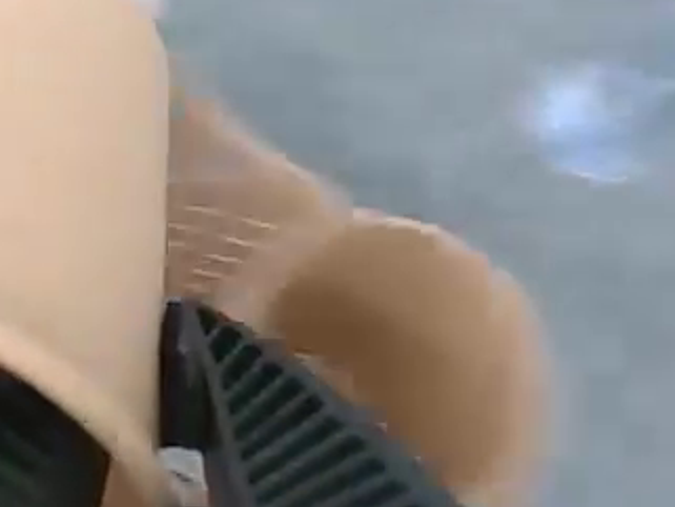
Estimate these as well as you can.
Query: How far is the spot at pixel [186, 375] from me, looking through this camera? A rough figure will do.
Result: Seen from the camera, the spot at pixel [186, 375] lies at a depth of 0.12 meters.
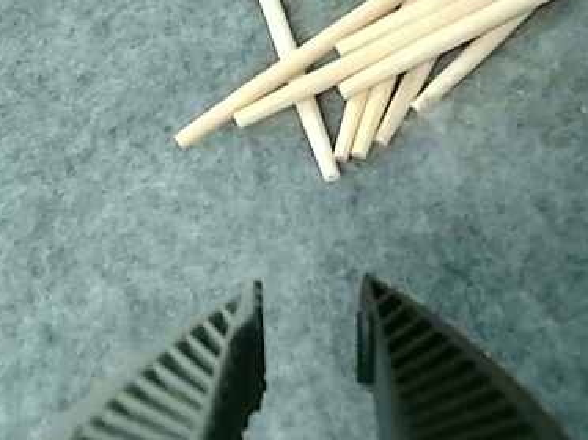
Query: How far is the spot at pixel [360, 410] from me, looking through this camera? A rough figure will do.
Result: Seen from the camera, the spot at pixel [360, 410] lies at a depth of 0.14 meters.
